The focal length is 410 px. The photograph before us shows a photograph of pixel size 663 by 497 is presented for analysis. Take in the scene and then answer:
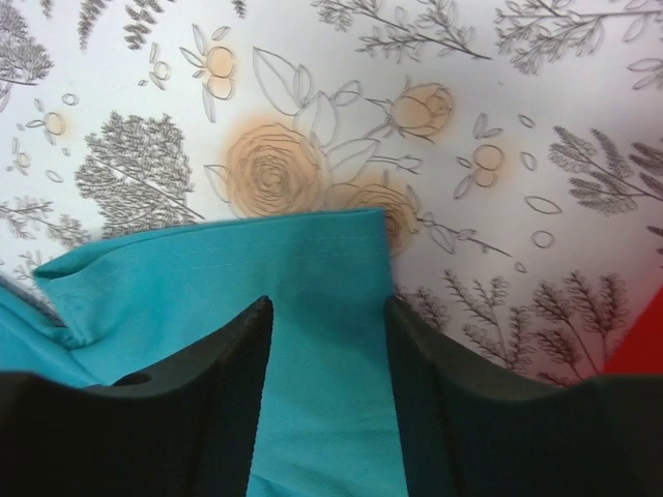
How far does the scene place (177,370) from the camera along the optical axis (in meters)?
0.081

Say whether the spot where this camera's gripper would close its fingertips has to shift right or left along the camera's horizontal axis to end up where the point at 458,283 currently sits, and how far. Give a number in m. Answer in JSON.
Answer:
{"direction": "right", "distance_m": 0.046}

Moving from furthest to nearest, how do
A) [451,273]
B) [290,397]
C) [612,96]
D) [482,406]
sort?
[290,397] > [451,273] > [612,96] > [482,406]

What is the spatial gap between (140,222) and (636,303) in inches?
7.34

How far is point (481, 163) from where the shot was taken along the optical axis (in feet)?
0.429

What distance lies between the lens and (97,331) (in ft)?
0.582

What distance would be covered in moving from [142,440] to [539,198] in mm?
127

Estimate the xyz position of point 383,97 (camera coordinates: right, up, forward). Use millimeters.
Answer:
(17, 51, 133)

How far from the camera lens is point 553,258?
133 mm

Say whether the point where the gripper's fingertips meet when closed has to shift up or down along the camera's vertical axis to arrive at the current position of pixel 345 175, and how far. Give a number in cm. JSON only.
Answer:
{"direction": "up", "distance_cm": 4.6}

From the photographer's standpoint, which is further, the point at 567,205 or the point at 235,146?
the point at 235,146

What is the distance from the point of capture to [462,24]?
0.397ft

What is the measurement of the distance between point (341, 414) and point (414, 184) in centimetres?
9.8

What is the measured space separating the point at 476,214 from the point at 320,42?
76mm

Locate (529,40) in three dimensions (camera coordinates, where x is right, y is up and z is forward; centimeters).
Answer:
(5.8, 6.2, 11.8)

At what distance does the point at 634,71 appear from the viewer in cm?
11.4

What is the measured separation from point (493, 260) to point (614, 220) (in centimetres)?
3.8

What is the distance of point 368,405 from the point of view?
0.163 meters

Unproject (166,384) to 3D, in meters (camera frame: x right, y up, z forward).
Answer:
(-0.029, -0.023, 0.071)

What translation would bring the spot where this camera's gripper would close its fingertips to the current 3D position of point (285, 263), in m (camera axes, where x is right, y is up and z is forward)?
(-0.016, 0.015, 0.004)

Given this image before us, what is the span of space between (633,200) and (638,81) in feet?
0.112

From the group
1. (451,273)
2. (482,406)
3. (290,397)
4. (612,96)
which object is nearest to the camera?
(482,406)

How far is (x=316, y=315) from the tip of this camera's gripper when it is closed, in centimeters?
0.9

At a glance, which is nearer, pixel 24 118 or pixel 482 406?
pixel 482 406

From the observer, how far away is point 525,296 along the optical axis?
139 millimetres

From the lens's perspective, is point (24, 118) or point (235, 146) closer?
point (235, 146)

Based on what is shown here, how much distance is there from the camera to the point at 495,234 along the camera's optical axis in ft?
0.446
